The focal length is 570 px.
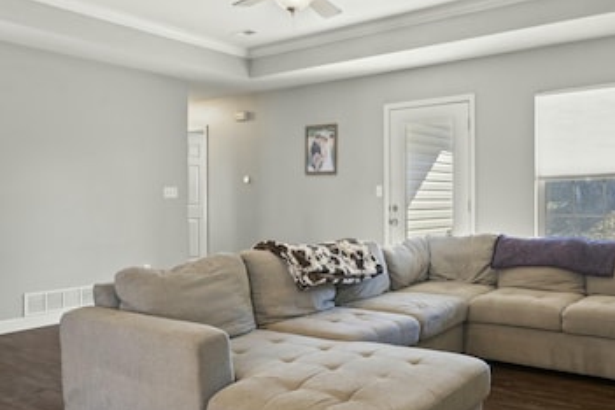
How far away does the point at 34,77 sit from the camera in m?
5.58

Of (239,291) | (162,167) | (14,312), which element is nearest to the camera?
(239,291)

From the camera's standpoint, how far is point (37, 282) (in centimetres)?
562

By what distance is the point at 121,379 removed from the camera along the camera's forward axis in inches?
94.2

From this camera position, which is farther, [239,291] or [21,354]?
[21,354]

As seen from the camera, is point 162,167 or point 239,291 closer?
point 239,291

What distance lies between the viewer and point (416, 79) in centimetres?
582

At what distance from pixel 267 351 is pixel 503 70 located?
12.3 feet

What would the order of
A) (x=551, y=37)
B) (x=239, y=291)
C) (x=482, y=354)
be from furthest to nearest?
1. (x=551, y=37)
2. (x=482, y=354)
3. (x=239, y=291)

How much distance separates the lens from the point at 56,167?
5745 millimetres

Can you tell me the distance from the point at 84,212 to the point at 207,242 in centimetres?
228

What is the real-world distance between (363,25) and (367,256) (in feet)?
8.12

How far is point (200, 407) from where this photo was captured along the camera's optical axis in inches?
82.3

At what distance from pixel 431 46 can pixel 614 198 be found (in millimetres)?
2060

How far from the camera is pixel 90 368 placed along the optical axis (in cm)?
255

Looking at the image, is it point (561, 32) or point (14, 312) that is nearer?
point (561, 32)

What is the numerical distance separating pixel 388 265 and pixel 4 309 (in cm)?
342

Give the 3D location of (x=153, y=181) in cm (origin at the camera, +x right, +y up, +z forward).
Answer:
(-163, 26, 651)

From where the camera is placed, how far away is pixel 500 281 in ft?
14.2

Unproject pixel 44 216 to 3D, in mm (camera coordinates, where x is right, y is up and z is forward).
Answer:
(-2373, -105, 5670)

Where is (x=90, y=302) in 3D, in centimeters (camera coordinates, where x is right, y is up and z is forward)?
(-208, -95, 597)

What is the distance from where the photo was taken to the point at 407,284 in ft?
14.7

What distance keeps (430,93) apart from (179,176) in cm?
299
